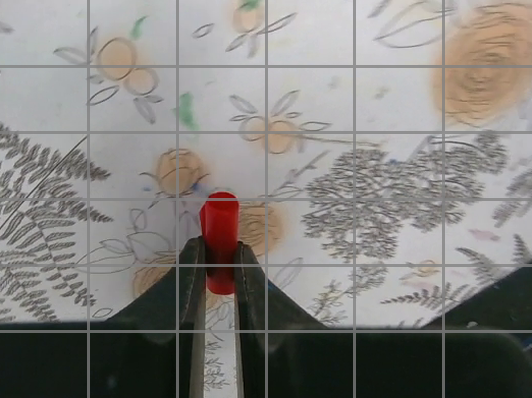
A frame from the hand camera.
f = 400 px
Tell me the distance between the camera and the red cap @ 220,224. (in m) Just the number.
0.128
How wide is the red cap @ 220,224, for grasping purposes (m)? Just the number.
0.011
